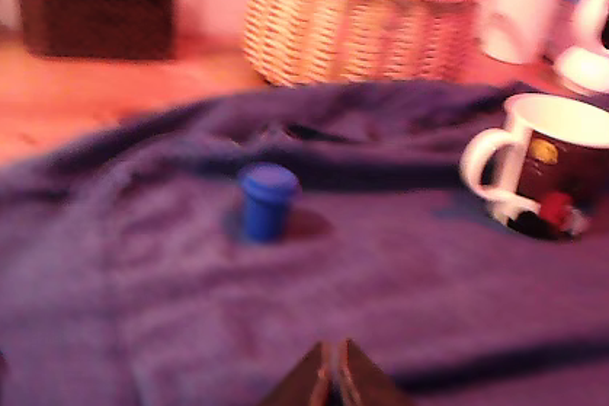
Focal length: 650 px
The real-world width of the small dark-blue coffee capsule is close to 0.03 meters.
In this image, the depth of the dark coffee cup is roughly 0.44 meters.
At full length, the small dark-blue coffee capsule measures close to 0.05 meters.
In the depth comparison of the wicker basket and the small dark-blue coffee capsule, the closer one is the small dark-blue coffee capsule.
